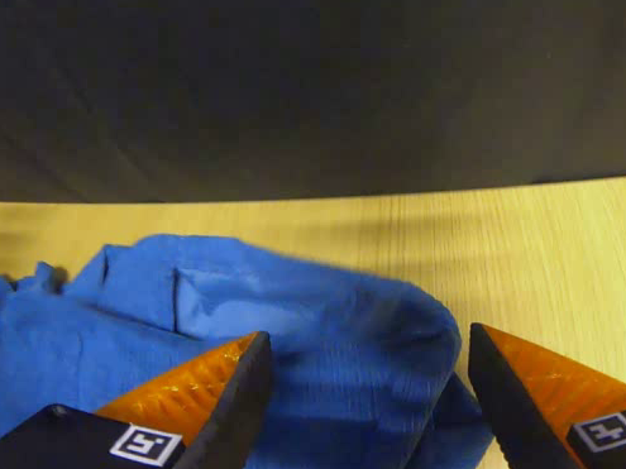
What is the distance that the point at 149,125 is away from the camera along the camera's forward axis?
0.844 feet

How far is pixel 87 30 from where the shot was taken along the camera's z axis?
0.184 m

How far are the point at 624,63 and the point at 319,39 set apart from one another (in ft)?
0.567

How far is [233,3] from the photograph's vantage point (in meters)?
0.164

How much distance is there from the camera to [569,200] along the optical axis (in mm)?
248

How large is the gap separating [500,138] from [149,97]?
22.7 centimetres

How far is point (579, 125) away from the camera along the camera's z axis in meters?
0.208

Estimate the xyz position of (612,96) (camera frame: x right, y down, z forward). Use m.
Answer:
(0.178, -0.087, 0.180)

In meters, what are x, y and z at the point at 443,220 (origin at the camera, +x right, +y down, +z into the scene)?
(0.089, -0.009, 0.268)

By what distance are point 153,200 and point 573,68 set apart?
0.345 meters

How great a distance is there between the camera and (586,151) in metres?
0.228

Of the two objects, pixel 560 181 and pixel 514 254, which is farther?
pixel 560 181

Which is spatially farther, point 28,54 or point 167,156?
point 167,156

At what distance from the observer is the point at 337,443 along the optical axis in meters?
0.176

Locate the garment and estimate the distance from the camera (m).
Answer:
[182, 298], 0.264 m

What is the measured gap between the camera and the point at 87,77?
219 mm

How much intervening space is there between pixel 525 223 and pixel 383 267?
0.338 ft
